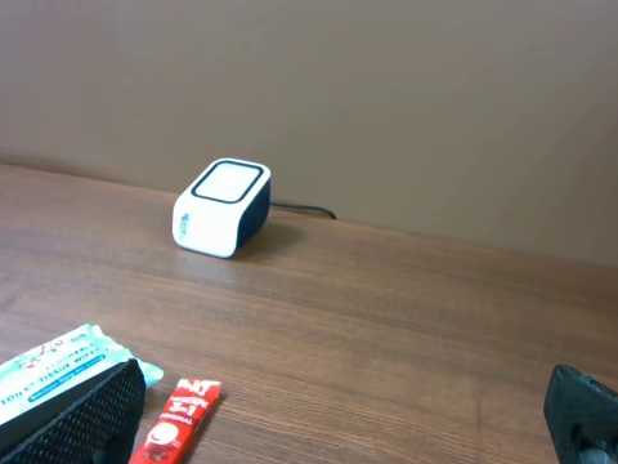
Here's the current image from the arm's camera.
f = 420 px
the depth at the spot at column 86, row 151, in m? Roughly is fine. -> It's roughly 0.73 meters from the lens.
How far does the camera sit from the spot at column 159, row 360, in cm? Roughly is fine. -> The depth is 36 centimeters.
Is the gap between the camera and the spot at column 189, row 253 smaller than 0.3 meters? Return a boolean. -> false
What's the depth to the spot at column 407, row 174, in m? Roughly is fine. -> Looks like 0.59 meters.
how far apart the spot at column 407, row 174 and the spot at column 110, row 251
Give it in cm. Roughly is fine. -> My estimate is 40 centimeters.
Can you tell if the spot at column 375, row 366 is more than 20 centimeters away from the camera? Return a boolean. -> true
